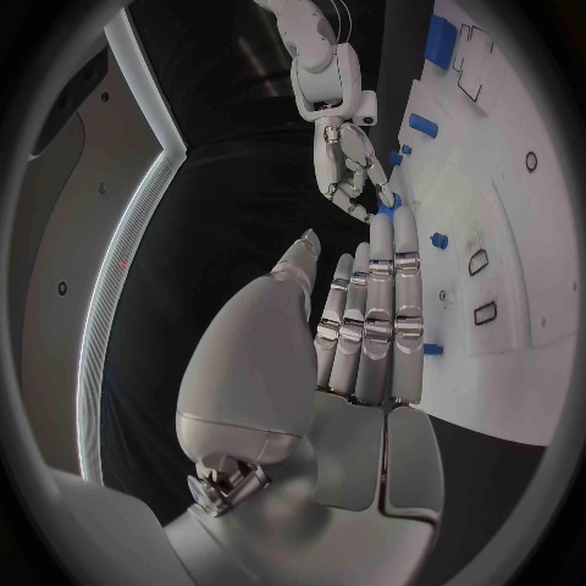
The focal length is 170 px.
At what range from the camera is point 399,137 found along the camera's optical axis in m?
0.22

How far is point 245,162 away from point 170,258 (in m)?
0.68

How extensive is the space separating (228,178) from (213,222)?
0.957 ft

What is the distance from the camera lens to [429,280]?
177 mm

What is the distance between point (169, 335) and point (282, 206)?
2.549 ft

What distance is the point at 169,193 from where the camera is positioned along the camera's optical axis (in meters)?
1.02

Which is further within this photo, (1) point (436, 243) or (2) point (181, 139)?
(2) point (181, 139)

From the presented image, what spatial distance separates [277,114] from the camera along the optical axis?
97.6 centimetres

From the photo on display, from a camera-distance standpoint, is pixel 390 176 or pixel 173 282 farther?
pixel 173 282

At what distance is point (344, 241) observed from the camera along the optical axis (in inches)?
26.86

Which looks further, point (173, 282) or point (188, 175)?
point (188, 175)

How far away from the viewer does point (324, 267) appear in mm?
663

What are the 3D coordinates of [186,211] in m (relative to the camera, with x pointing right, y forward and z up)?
(-0.730, 0.899, 0.434)

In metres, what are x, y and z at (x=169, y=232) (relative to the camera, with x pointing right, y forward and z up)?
(-0.845, 0.874, 0.325)

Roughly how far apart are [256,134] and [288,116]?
0.893 feet

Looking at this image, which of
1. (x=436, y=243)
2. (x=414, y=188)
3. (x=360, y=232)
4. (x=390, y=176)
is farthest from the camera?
(x=360, y=232)

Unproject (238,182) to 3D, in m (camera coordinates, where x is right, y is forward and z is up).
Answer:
(-0.352, 0.885, 0.544)

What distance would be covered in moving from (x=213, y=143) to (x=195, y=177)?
15.30 inches

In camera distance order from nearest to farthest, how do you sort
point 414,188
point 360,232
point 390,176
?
1. point 414,188
2. point 390,176
3. point 360,232

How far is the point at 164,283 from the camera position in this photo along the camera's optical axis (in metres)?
0.76

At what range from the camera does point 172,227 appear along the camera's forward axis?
880mm

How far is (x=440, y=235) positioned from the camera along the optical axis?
0.15 meters

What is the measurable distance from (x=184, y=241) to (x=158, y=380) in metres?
0.64
